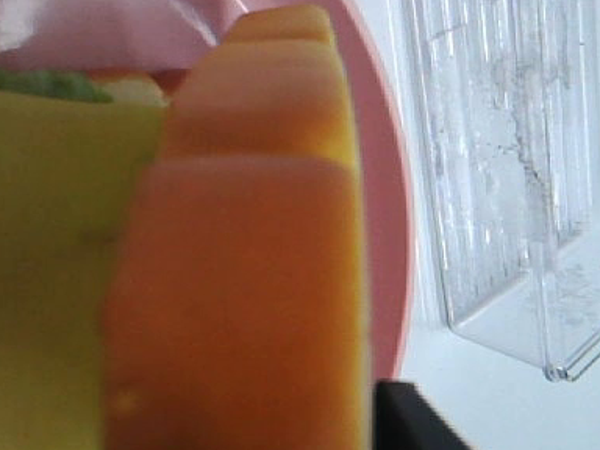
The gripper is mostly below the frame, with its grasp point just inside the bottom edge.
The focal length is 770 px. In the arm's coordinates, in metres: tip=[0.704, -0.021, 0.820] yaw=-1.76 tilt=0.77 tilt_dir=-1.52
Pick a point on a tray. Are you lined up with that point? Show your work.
Tray: pixel (542, 130)
Where the gripper would land if it went straight down: (35, 314)
Error right in the picture ≈ 0.235 m
Error up in the picture ≈ 0.036 m
Picture right, in the arm's axes = (cos(yaw), sin(yaw)) = (cos(-1.76), sin(-1.76)) = (-0.188, -0.982)
Picture up, in the arm's axes = (-sin(yaw), cos(yaw)) = (0.982, -0.188)
Move = error right · picture right + error up · picture up = 0.235 · (-0.188, -0.982) + 0.036 · (0.982, -0.188) = (-0.009, -0.238) m
New position = tip + move = (0.704, -0.021) + (-0.009, -0.238) = (0.695, -0.259) m
Length of the move = √((-0.009)² + (-0.238)²) = 0.238 m
Lined up (within 0.02 m)? 0.238 ≥ 0.02, so no
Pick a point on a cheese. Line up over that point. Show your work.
Cheese: pixel (28, 288)
Where the gripper would land if it went straight down: (35, 314)
Error right in the picture ≈ -0.017 m
Error up in the picture ≈ 0.017 m
Picture right, in the arm's axes = (cos(yaw), sin(yaw)) = (cos(-1.76), sin(-1.76)) = (-0.188, -0.982)
Picture up, in the arm's axes = (-sin(yaw), cos(yaw)) = (0.982, -0.188)
Move = error right · picture right + error up · picture up = -0.017 · (-0.188, -0.982) + 0.017 · (0.982, -0.188) = (0.020, 0.013) m
New position = tip + move = (0.704, -0.021) + (0.020, 0.013) = (0.724, -0.008) m
Length of the move = √(0.020² + 0.013²) = 0.024 m
Lined up before the move (within 0.02 m)? 0.024 ≥ 0.02, so no
